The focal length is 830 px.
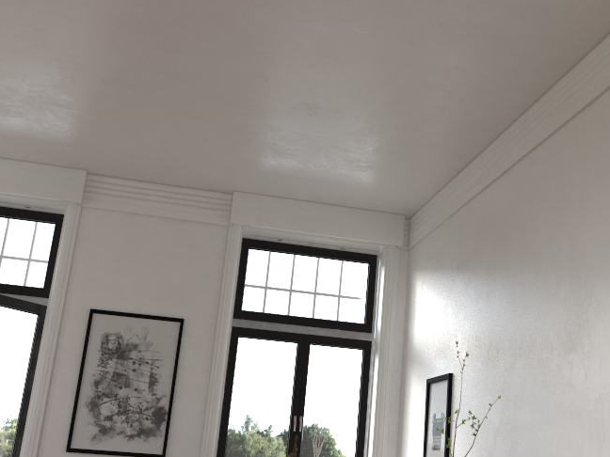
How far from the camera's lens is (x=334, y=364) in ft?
28.7

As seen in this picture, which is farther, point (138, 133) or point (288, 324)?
point (288, 324)

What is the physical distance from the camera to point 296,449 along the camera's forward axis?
27.1 feet

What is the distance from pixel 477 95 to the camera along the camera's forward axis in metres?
5.90

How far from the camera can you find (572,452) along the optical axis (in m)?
4.73

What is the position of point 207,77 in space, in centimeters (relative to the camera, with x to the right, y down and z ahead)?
(-70, -109, 609)

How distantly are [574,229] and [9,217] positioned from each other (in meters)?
5.79

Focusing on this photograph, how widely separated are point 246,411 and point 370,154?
9.85 feet

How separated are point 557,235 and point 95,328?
470 cm

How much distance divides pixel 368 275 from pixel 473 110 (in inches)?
128

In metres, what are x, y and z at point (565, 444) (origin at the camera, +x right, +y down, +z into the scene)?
(1.54, 1.28, 4.84)

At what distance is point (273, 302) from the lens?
880cm

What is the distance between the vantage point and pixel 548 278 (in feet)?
17.6

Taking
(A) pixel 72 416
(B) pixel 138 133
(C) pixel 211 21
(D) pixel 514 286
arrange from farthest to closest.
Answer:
(A) pixel 72 416, (B) pixel 138 133, (D) pixel 514 286, (C) pixel 211 21

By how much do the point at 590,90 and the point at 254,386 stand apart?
15.9ft

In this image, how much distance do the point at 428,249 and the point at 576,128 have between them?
3107mm

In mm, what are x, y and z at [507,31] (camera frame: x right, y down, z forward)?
(1239, -1207, 5007)

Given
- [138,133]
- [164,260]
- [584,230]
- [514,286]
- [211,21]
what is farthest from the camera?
[164,260]

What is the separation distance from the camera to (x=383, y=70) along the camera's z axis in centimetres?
569

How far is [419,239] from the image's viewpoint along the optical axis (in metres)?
8.48

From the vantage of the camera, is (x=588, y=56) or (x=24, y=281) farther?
(x=24, y=281)

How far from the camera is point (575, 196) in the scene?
202 inches

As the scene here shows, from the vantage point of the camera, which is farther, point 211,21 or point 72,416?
point 72,416
